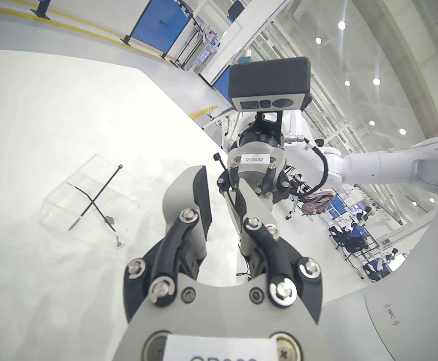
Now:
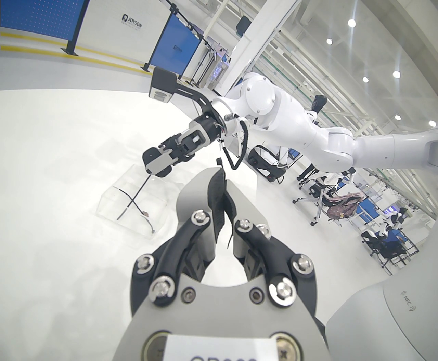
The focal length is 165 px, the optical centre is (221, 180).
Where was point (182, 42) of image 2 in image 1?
[169, 18]
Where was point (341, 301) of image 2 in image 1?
hidden
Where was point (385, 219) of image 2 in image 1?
[351, 216]
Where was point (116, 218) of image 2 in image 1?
[70, 226]
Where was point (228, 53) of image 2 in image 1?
[217, 37]
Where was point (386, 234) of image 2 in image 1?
[351, 229]
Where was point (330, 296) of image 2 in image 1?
hidden
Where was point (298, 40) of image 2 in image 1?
[289, 34]
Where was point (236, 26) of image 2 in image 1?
[229, 10]
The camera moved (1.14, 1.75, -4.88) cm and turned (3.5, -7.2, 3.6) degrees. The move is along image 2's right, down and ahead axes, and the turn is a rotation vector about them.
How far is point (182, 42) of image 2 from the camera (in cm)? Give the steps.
Same point in image 1: (169, 18)
Lens distortion: too large to triangulate
Depth by eye ≈ 308.2 cm
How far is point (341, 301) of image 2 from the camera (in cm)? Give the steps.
Same point in image 1: hidden, so can't triangulate
Depth by eye ≈ 171.5 cm
